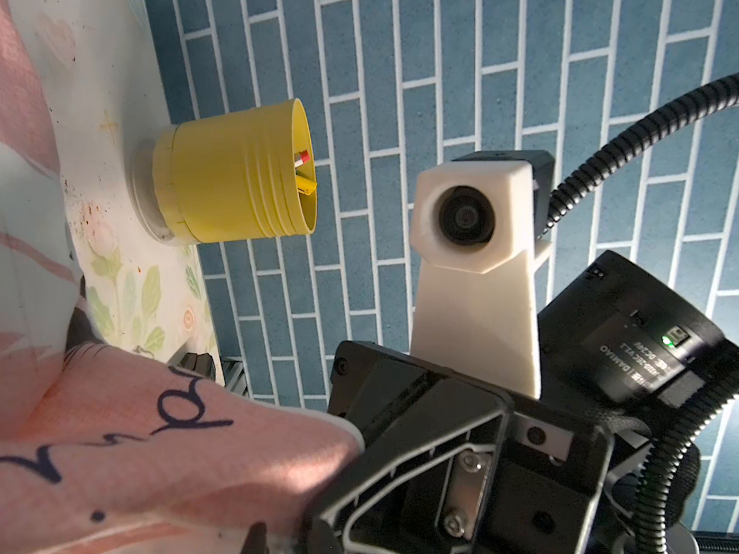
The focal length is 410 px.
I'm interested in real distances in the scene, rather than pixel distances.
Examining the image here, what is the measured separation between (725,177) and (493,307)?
47.8cm

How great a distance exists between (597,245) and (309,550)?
1.719ft

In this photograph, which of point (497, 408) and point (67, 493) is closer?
point (67, 493)

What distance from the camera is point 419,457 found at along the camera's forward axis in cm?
12.7

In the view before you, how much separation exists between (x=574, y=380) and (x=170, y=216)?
0.329 metres

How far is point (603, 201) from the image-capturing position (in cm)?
50.9

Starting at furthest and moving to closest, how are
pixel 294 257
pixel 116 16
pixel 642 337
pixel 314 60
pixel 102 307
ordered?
pixel 294 257 → pixel 314 60 → pixel 116 16 → pixel 102 307 → pixel 642 337

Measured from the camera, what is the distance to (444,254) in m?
0.149

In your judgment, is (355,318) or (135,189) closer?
(135,189)

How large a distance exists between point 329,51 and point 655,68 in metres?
0.322

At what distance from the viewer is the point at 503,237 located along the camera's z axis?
13.9 centimetres

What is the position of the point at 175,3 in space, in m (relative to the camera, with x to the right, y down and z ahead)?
(-0.221, -0.291, 0.439)

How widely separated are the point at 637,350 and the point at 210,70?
0.473m

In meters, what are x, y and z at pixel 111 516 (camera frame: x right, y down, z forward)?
(-0.055, 0.049, 0.079)

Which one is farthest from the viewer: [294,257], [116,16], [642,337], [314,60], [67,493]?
[294,257]

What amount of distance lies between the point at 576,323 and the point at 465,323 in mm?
79

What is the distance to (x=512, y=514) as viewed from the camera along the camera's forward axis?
15.0 centimetres

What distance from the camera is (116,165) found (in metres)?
0.324

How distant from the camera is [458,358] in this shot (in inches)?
6.67

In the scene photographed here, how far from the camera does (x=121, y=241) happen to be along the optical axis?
325 mm

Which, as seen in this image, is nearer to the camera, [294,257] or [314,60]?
[314,60]

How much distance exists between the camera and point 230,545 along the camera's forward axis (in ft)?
0.319

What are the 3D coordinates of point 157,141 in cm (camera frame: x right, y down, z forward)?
(-19.9, -11.9, 35.8)
